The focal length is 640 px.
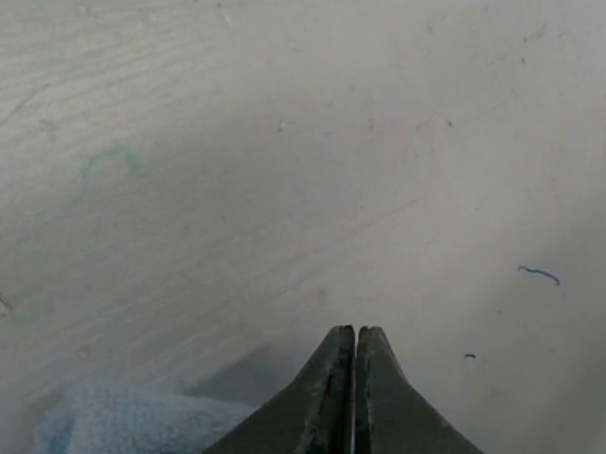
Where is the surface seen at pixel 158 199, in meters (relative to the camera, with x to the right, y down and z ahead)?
(-0.033, -0.007, 0.155)

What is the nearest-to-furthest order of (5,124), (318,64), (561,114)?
(5,124) < (318,64) < (561,114)

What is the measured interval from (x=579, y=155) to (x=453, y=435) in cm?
18.5

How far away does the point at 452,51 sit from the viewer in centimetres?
20.4

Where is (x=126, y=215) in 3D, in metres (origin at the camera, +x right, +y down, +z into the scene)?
(-0.040, -0.003, 0.152)

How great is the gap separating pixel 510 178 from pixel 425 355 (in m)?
0.070

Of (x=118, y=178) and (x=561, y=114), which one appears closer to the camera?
(x=118, y=178)

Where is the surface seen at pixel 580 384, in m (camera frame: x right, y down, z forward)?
(0.107, 0.061, 0.232)

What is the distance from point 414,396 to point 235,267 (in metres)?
0.075

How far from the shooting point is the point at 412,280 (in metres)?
0.193

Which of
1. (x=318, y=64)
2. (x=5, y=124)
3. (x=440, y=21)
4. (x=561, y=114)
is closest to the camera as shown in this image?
(x=5, y=124)

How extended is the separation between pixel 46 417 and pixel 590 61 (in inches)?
8.81

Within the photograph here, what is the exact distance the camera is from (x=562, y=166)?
0.231 metres

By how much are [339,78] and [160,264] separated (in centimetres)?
7.3

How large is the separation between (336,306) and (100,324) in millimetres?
62

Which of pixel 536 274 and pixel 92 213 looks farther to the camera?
pixel 536 274

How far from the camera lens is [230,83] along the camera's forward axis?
0.544 ft

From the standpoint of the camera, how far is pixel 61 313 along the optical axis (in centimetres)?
14.4

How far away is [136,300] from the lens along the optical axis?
15.2cm

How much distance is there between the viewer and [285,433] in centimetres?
8.6

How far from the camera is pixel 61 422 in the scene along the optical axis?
0.143 m

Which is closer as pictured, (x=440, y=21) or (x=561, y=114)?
(x=440, y=21)

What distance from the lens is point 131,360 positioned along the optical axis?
0.151 m
